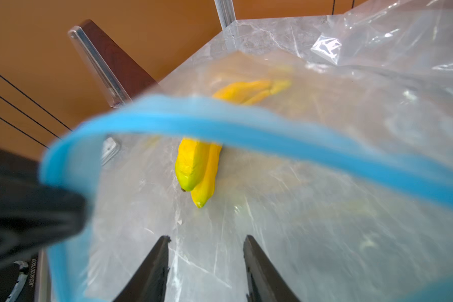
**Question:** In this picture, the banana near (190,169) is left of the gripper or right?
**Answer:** Left.

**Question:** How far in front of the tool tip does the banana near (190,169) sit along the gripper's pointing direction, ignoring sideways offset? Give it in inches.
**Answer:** About 3.6 inches.

